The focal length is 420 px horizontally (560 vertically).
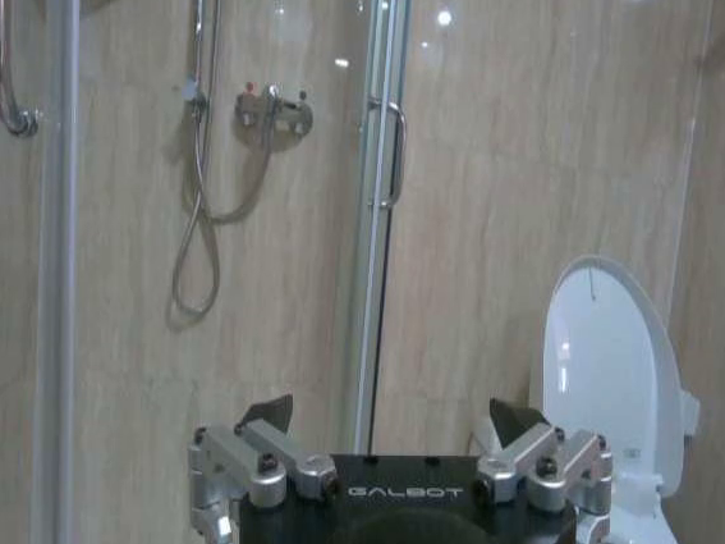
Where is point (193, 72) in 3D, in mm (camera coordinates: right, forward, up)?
(-440, 1095, 392)

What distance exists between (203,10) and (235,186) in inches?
13.57

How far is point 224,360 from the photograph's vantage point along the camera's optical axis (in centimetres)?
114.6

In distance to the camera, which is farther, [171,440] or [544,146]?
[544,146]

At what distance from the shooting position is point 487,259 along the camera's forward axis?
1261 mm

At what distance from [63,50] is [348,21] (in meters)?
0.893

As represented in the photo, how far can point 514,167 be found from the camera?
1.262m

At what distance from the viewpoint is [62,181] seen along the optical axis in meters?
0.391

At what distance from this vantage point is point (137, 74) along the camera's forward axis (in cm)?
107.9

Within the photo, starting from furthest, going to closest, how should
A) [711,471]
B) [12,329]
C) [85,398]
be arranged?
[711,471]
[85,398]
[12,329]

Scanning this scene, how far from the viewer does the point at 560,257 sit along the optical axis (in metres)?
1.302

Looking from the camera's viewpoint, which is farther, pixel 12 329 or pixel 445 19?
pixel 445 19

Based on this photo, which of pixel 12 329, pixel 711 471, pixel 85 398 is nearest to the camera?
pixel 12 329

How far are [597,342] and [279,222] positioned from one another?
0.877m

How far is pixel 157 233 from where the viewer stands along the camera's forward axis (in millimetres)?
1107

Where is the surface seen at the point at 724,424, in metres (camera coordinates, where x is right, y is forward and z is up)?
(1.050, 1.176, -0.331)

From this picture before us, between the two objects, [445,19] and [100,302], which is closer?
[100,302]

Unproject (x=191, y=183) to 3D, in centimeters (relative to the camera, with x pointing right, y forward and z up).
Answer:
(-45.3, 111.3, 17.7)

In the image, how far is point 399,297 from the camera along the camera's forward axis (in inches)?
48.16

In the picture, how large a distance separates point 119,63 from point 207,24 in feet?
0.763

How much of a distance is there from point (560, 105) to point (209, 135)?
3.423 feet

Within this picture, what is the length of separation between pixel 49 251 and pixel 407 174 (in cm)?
92.7

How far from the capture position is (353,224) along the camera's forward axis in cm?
93.7
